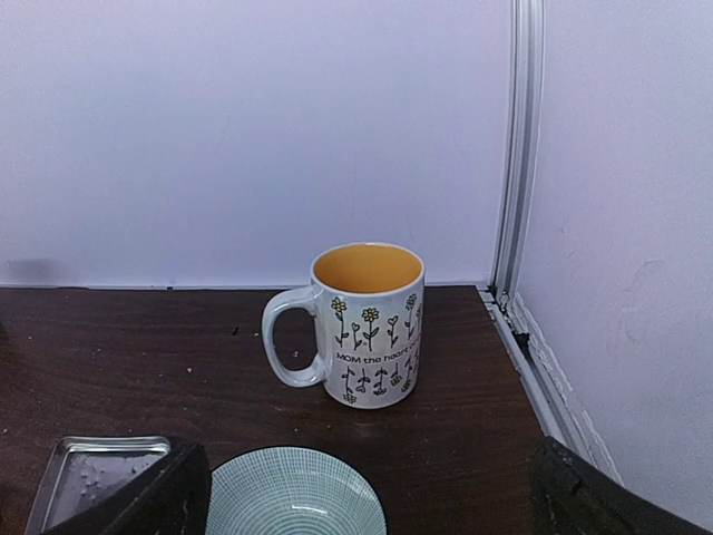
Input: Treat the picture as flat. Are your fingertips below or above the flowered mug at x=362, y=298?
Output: below
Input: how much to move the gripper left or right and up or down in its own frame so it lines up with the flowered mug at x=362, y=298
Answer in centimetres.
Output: left 0.2 centimetres, down 3.3 centimetres
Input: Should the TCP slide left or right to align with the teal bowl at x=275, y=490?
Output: left
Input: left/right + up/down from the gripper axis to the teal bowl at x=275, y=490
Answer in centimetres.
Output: left 5.6 centimetres, down 12.4 centimetres
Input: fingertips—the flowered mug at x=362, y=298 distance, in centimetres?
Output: about 16.0 centimetres
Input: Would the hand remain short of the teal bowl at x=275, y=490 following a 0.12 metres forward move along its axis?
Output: no
